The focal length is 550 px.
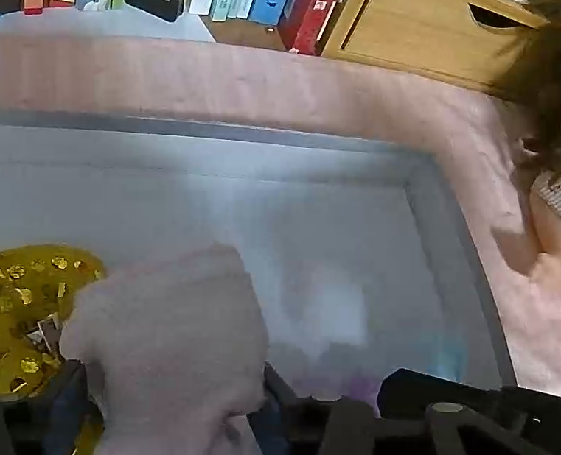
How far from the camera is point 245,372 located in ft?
0.429

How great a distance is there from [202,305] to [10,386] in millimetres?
80

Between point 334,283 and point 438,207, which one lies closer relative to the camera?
point 334,283

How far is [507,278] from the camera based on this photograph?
33.1cm

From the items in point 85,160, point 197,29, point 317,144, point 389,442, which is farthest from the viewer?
point 197,29

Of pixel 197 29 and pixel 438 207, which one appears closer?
pixel 438 207

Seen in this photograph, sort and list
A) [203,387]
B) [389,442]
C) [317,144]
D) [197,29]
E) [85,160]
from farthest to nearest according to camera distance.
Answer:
[197,29], [317,144], [85,160], [203,387], [389,442]

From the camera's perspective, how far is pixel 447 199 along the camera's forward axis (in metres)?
0.298

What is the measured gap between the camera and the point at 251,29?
38.8cm

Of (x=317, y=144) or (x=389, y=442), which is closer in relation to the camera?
(x=389, y=442)

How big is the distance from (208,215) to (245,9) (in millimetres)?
193

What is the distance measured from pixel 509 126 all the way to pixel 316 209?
0.228m

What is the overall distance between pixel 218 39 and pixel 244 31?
25 millimetres

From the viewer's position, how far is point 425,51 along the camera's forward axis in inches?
15.65

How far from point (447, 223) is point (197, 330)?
198 mm

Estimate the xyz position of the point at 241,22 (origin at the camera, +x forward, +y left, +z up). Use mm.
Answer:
(389, 25, 152)

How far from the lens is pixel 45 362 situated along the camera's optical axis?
0.567 feet

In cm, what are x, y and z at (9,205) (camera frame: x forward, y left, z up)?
(23.0, 12.3, 1.1)

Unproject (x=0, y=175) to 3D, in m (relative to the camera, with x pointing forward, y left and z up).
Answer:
(0.235, 0.131, 0.025)

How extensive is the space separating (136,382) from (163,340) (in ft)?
0.042

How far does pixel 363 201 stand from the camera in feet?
1.018

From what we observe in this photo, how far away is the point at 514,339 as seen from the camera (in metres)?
0.306

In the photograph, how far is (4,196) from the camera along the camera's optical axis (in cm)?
23.1
